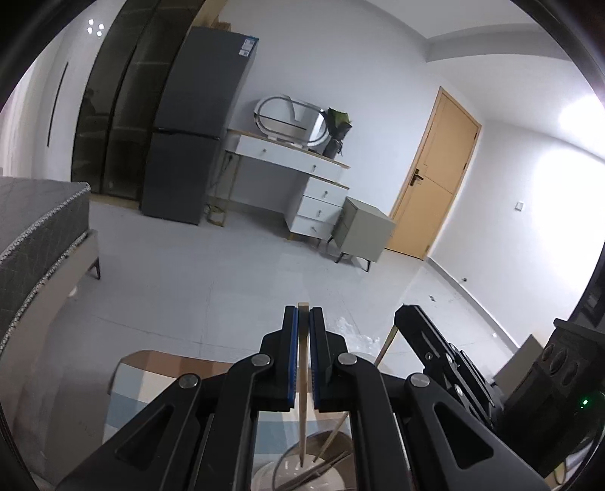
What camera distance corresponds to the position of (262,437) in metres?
0.29

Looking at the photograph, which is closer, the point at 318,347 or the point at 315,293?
the point at 318,347

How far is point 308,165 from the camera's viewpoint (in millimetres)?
1578

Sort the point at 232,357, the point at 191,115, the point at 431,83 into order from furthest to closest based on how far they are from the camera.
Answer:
the point at 431,83 > the point at 191,115 > the point at 232,357

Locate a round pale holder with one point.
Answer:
(281, 458)

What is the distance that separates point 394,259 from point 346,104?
5.700 ft

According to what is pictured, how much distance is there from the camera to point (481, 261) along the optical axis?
2.15 meters

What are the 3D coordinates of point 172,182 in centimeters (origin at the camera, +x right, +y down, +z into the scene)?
(-87.4, -50.7, 135.3)

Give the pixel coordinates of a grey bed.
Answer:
(41, 234)

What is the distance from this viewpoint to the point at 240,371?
74 mm

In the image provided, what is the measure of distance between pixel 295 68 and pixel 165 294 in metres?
1.96

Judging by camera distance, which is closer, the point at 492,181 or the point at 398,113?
the point at 398,113

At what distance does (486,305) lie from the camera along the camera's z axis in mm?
1988

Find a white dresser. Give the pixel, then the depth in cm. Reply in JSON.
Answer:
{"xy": [302, 181], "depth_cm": 180.1}

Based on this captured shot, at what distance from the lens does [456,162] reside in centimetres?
230.9

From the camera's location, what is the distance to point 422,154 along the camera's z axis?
2.18 meters

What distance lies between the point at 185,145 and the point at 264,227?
3.137 ft

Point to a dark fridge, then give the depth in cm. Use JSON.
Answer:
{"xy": [196, 128], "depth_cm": 120.3}

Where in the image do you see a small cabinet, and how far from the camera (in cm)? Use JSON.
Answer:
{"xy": [362, 230], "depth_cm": 172.0}

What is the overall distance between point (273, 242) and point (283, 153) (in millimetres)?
670

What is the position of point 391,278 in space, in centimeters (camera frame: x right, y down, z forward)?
(81.0, 19.1, 198.8)

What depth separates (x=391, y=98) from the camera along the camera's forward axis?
1.79 m

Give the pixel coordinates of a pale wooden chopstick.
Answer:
[302, 378]
